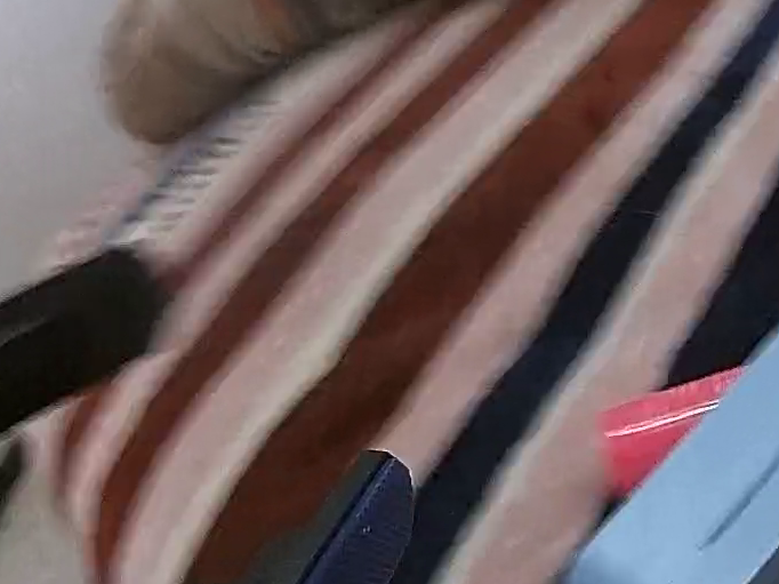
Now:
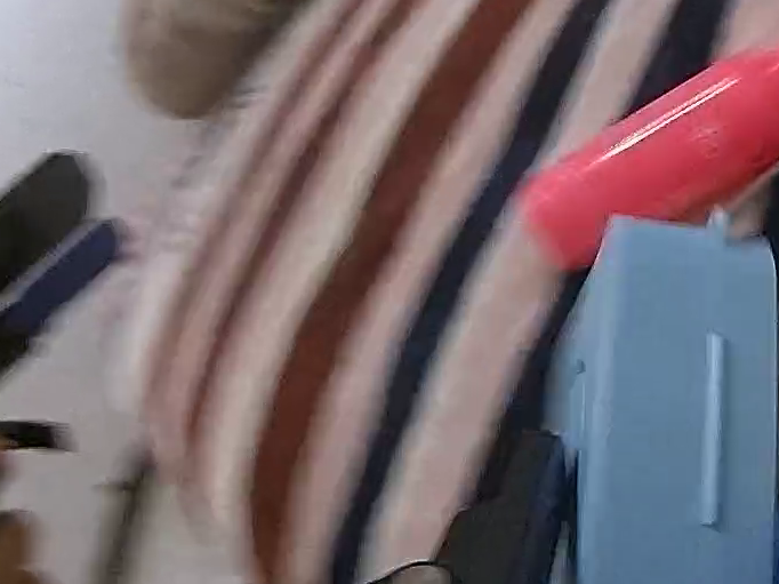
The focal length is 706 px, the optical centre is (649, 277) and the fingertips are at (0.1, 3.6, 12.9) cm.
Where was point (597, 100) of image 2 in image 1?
[653, 317]
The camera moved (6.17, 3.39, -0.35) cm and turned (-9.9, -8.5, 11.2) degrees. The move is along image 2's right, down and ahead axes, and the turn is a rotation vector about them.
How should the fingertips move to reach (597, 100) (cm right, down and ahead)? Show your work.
Same point in image 1: (653, 317)
Lens distortion: small
Corrected for the turn = (653, 317) rotated by (9.9, 8.5, -11.2) degrees = (754, 183)
Parallax in x = 754 - 597 = 157 px
Pixels from centre = 754 - 649 = 105 px
Depth = (focal length · move right - pixels from centre · move ahead) / parallax = (706 · 6.17 - 105 · (-0.35)) / 157 = (4356.02 - (-36.75)) / 157 = 4392.77 / 157 = 28.0 cm
Right of the camera ≈ -2.1 cm
Down from the camera ≈ -7.2 cm
Offset = (right, down, depth) - fingertips = (-2.1, -7.2, 28.0) - (0.1, 3.6, 12.9) = (-2.2, -10.8, 15.1) cm
If I closed now, would that point be between the fingertips? no
